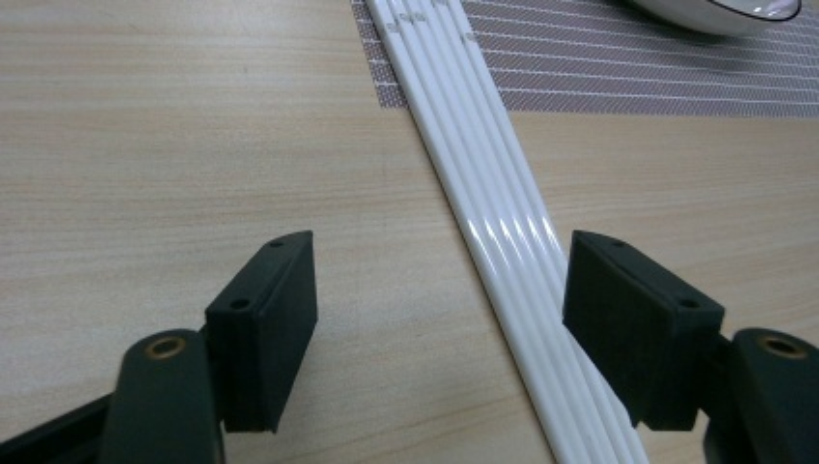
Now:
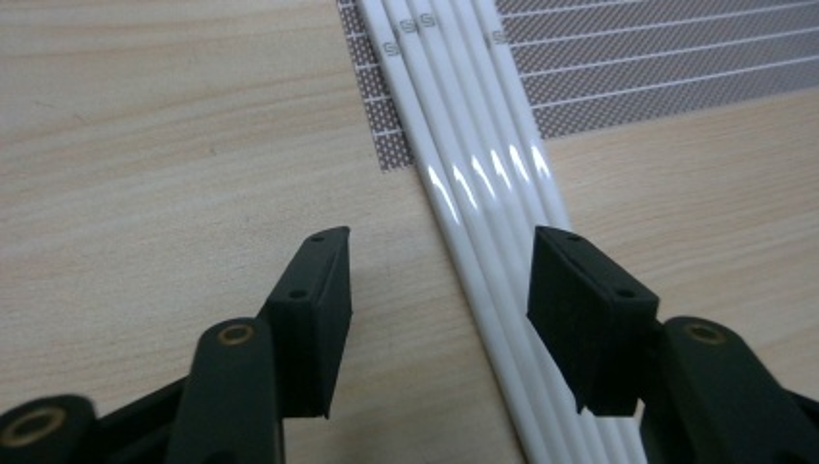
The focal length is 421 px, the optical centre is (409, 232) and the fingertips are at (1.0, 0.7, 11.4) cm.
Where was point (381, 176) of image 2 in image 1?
[380, 110]
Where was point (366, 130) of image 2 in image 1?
[369, 79]
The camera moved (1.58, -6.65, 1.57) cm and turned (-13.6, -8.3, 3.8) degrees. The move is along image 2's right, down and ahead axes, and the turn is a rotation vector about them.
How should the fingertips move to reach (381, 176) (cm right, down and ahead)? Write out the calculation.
Match in image 1: (380, 110)
Lens distortion: small
With the camera's turn undone = (380, 110) rotated by (13.6, 8.3, -3.8) degrees = (429, -8)
Disparity in y = -8 - 176 = -184 px
Pixels from centre = -8 - 232 = -240 px
Depth = (focal length * move down - pixels from centre * move ahead) / disparity = (421 * (-6.65) - (-240) * 1.57) / (-184) = (-2799.65 - (-376.8)) / (-184) = -2422.85 / (-184) = 13.2 cm
Right of the camera = (x - centre x) * depth / focal length = (381 - 409) * 13.2 / 421 = -0.9 cm
Down from the camera = (y - centre y) * depth / focal length = (176 - 232) * 13.2 / 421 = -1.8 cm
From the fingertips = (right, down, depth) - fingertips = (-0.9, -1.8, 13.2) - (1.0, 0.7, 11.4) = (-1.9, -2.5, 1.8) cm
Would closing now pinch that exact spot? no
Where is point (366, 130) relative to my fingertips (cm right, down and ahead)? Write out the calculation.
Match in image 1: (369, 79)
Lens distortion: small
With the camera's turn undone = (369, 79) rotated by (13.6, 8.3, -3.8) degrees = (414, -45)
Disparity in y = -45 - 130 = -175 px
Pixels from centre = -45 - 232 = -277 px
Depth = (focal length * move down - pixels from centre * move ahead) / disparity = (421 * (-6.65) - (-277) * 1.57) / (-175) = (-2799.65 - (-434.89)) / (-175) = -2364.76 / (-175) = 13.5 cm
Right of the camera = (x - centre x) * depth / focal length = (366 - 409) * 13.5 / 421 = -1.4 cm
Down from the camera = (y - centre y) * depth / focal length = (130 - 232) * 13.5 / 421 = -3.3 cm
From the fingertips = (right, down, depth) - fingertips = (-1.4, -3.3, 13.5) - (1.0, 0.7, 11.4) = (-2.4, -4.0, 2.1) cm
Would closing now pinch that exact spot? no
